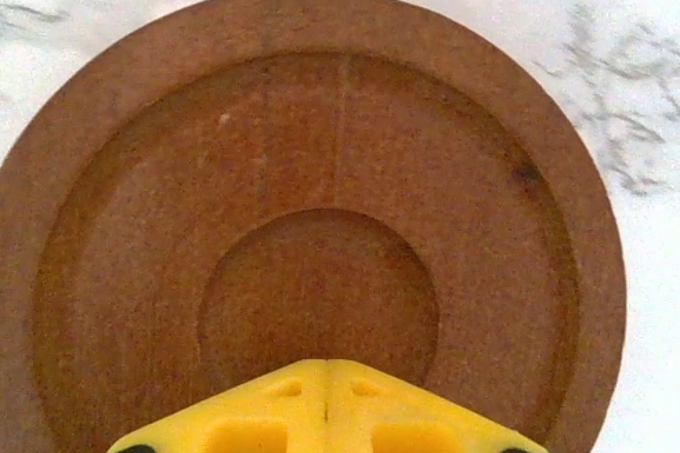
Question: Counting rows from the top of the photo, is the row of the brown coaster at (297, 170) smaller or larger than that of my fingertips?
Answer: smaller

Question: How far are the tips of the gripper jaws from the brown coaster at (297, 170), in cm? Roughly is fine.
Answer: 4

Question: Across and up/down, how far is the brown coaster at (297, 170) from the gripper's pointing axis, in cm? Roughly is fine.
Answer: 1 to the left; 4 up

